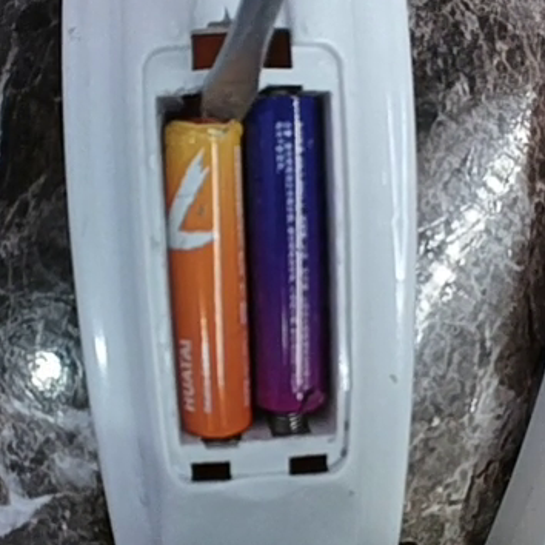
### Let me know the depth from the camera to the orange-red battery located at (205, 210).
6.6 cm

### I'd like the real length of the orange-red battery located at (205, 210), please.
4.2 cm

